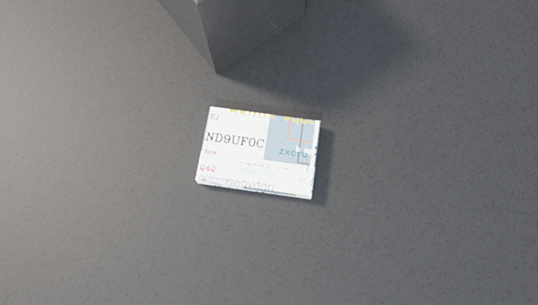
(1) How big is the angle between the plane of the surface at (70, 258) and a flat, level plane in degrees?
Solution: 0 deg
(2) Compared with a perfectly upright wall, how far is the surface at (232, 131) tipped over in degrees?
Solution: 90 deg
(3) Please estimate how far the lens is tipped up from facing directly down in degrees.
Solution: 18 deg
